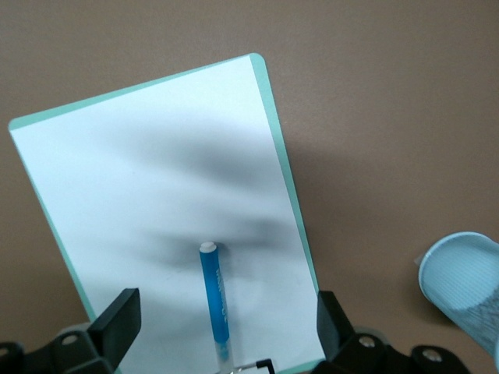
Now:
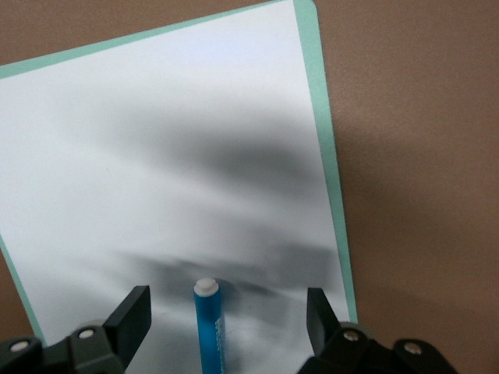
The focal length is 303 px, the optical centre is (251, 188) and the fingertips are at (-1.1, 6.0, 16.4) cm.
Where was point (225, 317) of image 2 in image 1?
[222, 269]
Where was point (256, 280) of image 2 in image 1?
[241, 242]
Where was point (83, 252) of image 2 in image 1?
[117, 233]
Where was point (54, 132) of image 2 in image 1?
[91, 151]
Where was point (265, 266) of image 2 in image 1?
[246, 233]
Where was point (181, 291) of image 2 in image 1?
[190, 252]
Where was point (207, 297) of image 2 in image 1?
[208, 253]
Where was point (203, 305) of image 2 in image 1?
[207, 261]
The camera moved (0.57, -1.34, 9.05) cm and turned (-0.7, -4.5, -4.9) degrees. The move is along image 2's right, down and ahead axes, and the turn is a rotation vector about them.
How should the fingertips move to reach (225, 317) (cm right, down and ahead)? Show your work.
Same point in image 1: (222, 269)
Lens distortion: small
With the camera's turn undone = (222, 269) rotated by (0.7, 4.5, 4.9) degrees = (239, 263)
Shift in y = 263 − 317 = -54 px
Pixels from centre = 263 − 188 = 75 px
Depth = (focal length × move down − pixels from centre × move ahead) / shift = (303 × (-1.34) − 75 × 9.05) / (-54) = (-406.02 − 678.75) / (-54) = -1084.77 / (-54) = 20.1 cm
Right of the camera = (x − centre x) × depth / focal length = (225 − 251) × 20.1 / 303 = -1.7 cm
Down from the camera = (y − centre y) × depth / focal length = (317 − 188) × 20.1 / 303 = 8.6 cm
Offset = (right, down, depth) − fingertips = (-1.7, 8.6, 20.1) − (-1.1, 6.0, 16.4) = (-0.6, 2.6, 3.7) cm
Between the fingers? no
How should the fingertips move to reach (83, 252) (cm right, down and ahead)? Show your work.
Same point in image 1: (117, 233)
Lens distortion: small
With the camera's turn undone = (117, 233) rotated by (0.7, 4.5, 4.9) degrees = (142, 218)
Shift in x = 142 − 83 = 59 px
Pixels from centre = 142 − 251 = -109 px
Depth = (focal length × move right − pixels from centre × move ahead) / shift = (303 × 0.57 − (-109) × 9.05) / 59 = (172.71 − (-986.45)) / 59 = 1159.16 / 59 = 19.6 cm
Right of the camera ≈ -11.0 cm
Down from the camera ≈ 4.2 cm
Offset = (right, down, depth) − fingertips = (-11.0, 4.2, 19.6) − (-1.1, 6.0, 16.4) = (-9.9, -1.8, 3.2) cm
Between the fingers? no
